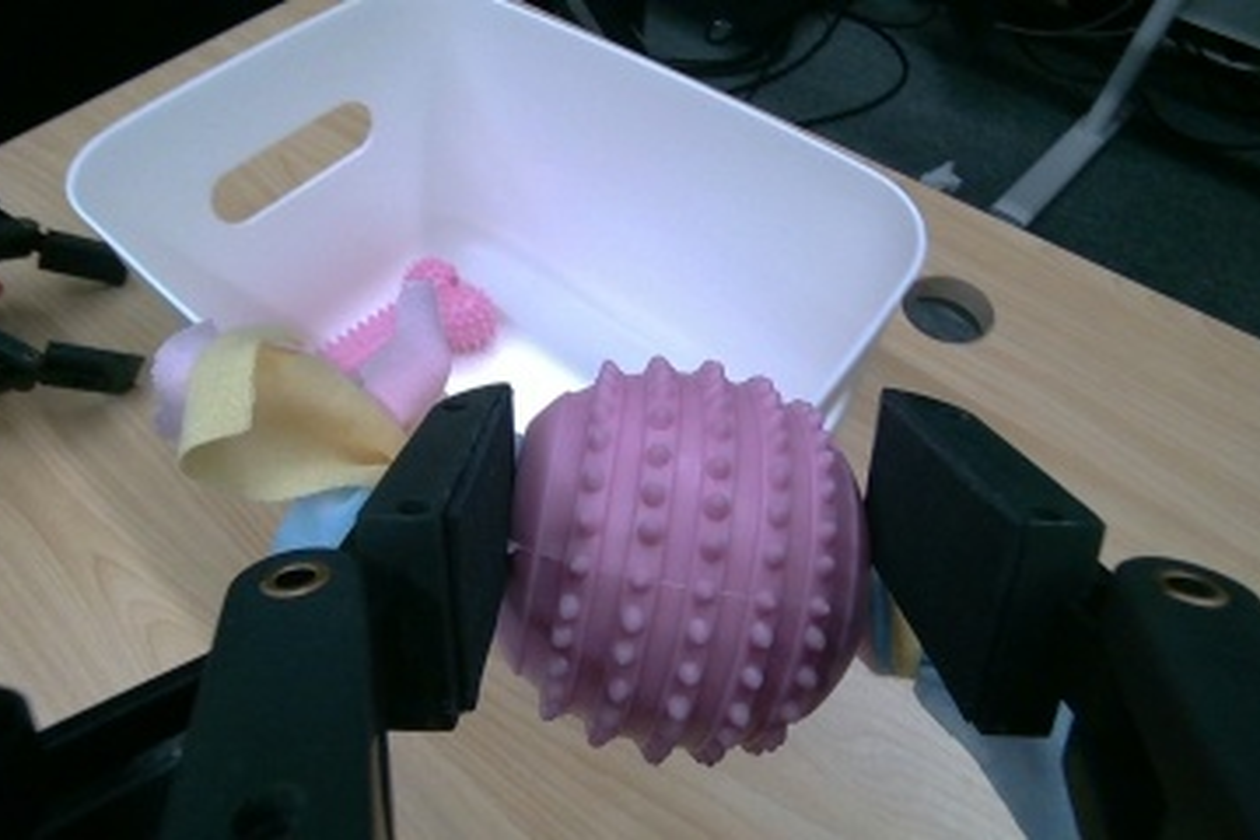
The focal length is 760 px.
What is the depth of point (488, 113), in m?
0.361
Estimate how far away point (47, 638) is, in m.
0.316
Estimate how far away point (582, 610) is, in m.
0.093
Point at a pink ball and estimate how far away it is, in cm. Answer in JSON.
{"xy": [680, 617], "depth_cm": 9.2}
